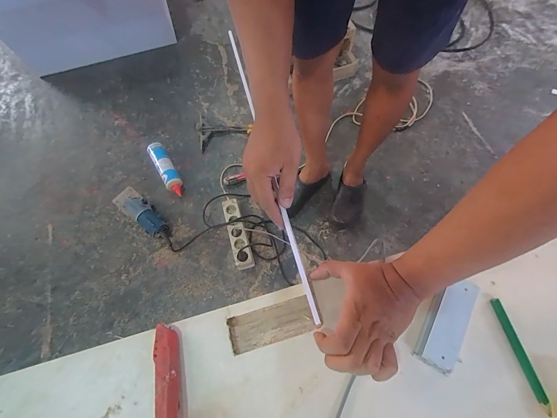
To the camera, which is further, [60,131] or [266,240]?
[60,131]

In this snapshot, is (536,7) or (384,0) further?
(536,7)

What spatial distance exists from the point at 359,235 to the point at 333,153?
1.225 ft

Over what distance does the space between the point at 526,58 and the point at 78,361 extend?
6.711 feet

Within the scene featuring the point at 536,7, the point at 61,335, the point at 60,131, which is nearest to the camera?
the point at 61,335

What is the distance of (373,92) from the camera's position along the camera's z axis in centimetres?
72.8

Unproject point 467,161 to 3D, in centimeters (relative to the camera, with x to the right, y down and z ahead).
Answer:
(77.1, -19.4, 113.0)

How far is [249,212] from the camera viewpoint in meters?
1.079

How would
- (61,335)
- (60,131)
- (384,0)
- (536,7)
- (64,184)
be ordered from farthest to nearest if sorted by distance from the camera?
(536,7) > (60,131) > (64,184) > (61,335) > (384,0)

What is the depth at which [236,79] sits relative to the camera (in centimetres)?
135.3

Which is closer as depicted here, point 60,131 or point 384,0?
point 384,0

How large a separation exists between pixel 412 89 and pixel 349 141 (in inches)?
19.84

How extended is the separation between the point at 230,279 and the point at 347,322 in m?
0.706

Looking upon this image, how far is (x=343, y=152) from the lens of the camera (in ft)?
3.851

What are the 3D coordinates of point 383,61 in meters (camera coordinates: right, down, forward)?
(0.220, -0.309, 0.580)

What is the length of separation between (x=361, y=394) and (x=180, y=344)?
0.247 meters

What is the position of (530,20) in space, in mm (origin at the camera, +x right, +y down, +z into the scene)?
(1361, -1019, 1502)

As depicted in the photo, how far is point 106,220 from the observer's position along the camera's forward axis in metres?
1.076

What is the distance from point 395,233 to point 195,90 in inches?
44.36

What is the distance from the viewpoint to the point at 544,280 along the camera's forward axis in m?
0.396

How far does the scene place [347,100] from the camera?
4.273 ft

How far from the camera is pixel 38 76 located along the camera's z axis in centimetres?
143.2

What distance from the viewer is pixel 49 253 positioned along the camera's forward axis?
103.5 cm
